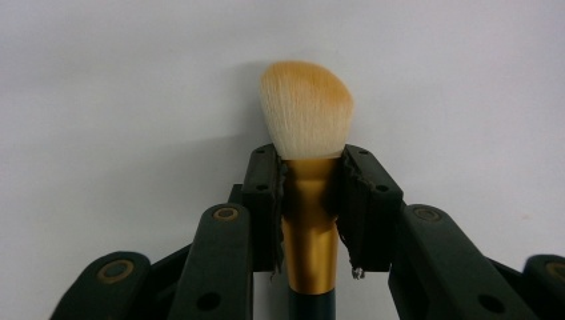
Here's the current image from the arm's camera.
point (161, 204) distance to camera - 11.8 centimeters.
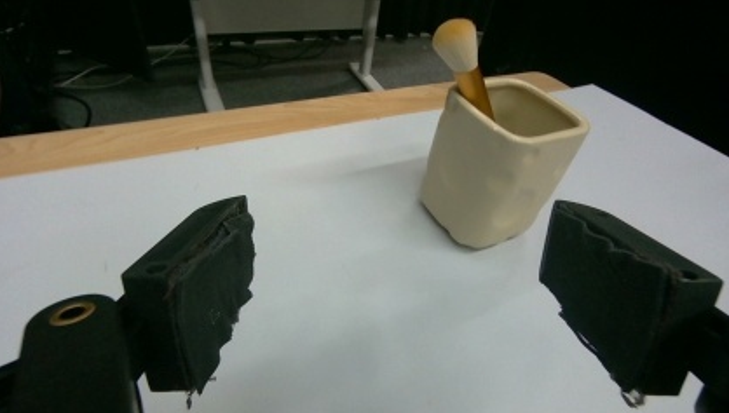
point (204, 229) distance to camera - 8.1 centimeters.
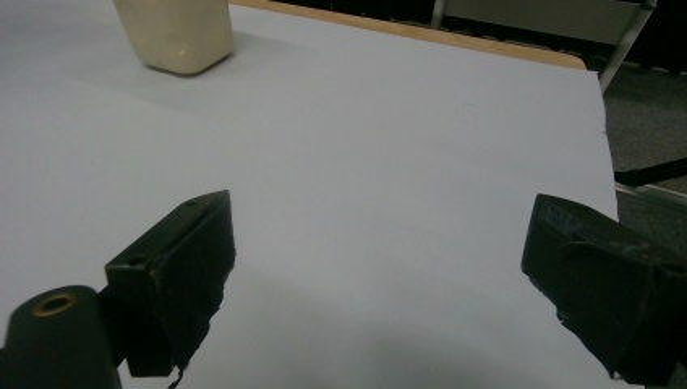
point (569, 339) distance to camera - 17.0 centimeters.
